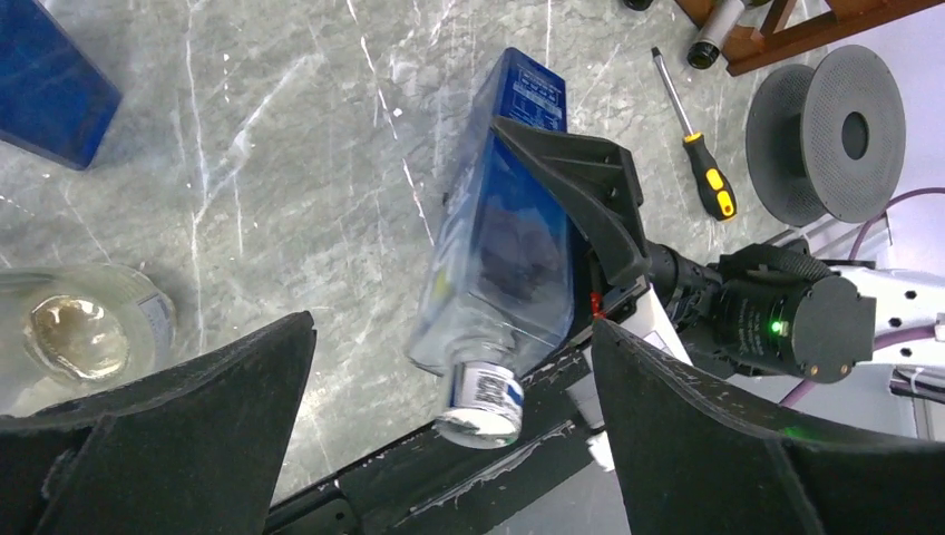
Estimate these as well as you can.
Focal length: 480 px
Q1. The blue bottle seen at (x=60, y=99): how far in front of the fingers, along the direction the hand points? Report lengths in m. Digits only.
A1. 0.139

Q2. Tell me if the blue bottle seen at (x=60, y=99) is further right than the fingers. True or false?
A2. false

